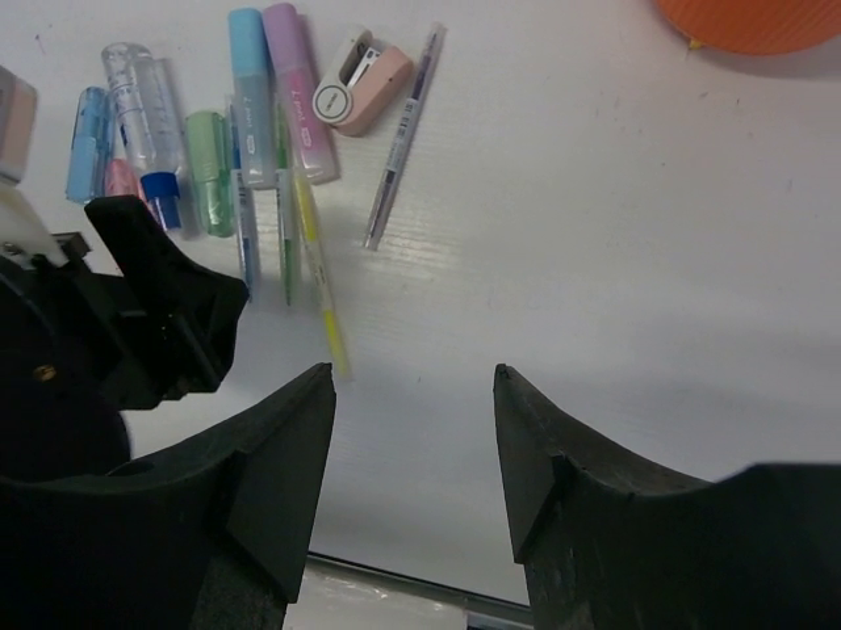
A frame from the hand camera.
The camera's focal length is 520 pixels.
**Question:** Is the purple pen located at (401, 131) left or right of the gripper, and by how much? Tell me briefly.
**Answer:** About 1.6 centimeters left, I think.

**Question:** Is the purple pen located at (401, 131) still farther away than 17 centimeters along the line the tool tip is pointing?
**Answer:** Yes.

